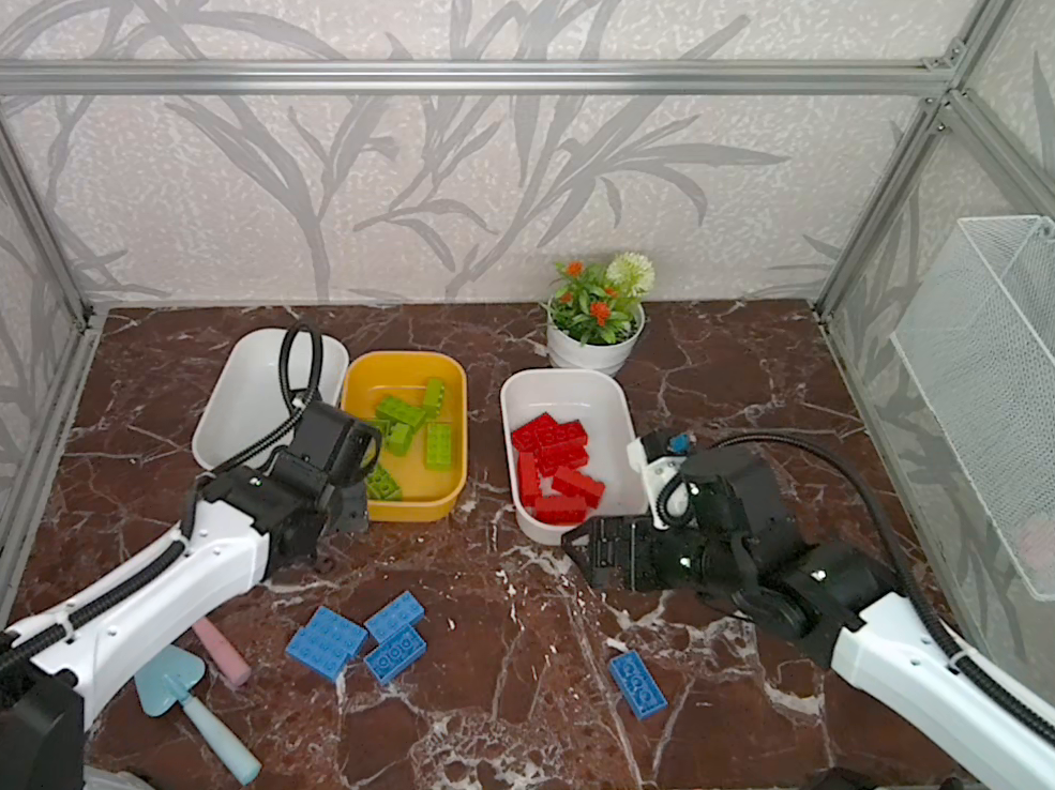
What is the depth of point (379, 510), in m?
0.991
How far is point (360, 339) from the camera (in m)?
1.197
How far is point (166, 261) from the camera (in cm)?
120.7
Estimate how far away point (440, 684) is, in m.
0.867
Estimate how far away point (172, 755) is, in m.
0.823
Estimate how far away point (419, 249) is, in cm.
119.8
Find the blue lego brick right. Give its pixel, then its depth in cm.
(641, 690), 84.3 cm
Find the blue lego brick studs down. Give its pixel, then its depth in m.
(396, 652), 0.870 m
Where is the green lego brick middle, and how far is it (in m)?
(440, 454), 1.033 m
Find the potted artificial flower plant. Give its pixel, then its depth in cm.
(594, 316), 101.7 cm
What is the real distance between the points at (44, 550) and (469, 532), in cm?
52.6
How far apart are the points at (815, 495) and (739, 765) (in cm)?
37.2
